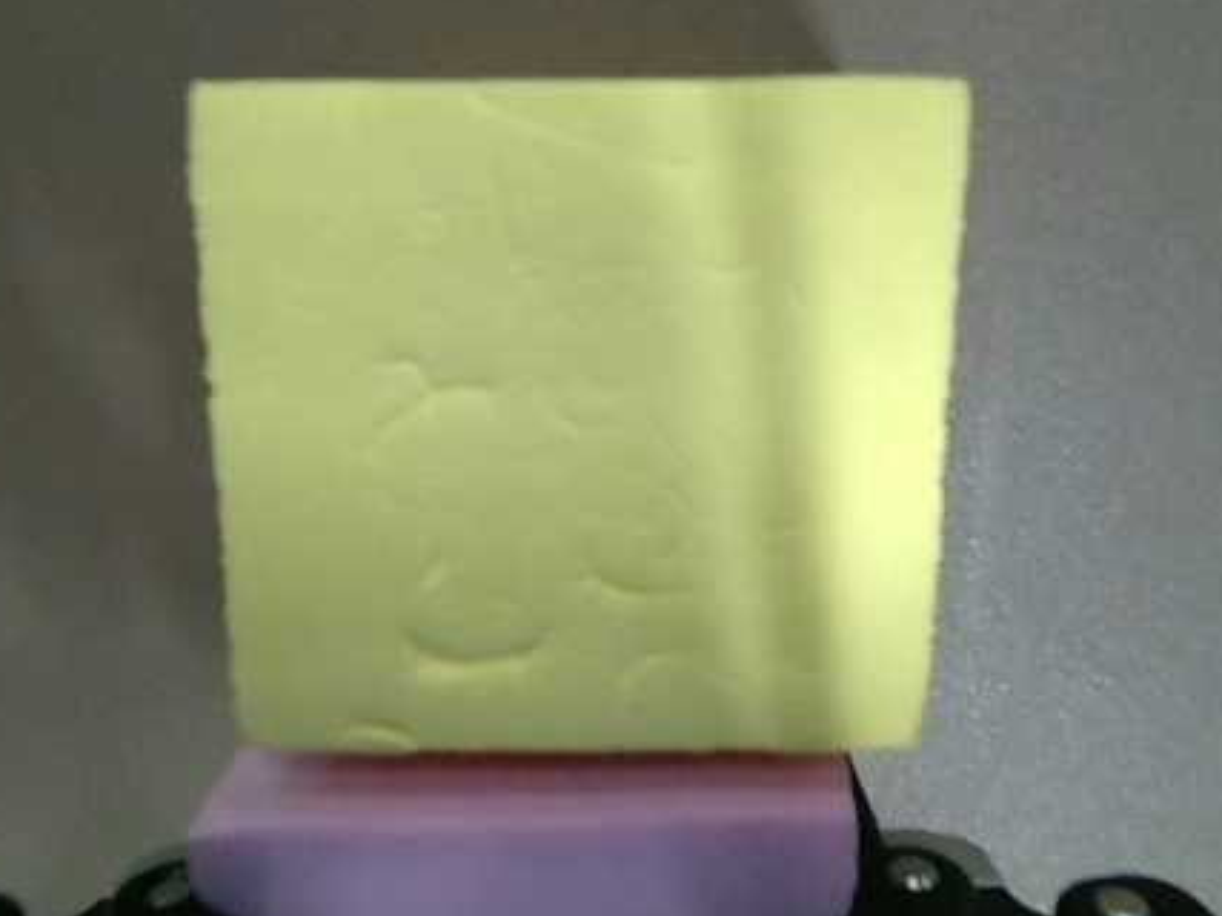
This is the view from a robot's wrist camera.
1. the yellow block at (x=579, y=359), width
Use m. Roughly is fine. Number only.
0.06
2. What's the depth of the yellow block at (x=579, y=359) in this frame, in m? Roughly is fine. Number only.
0.09
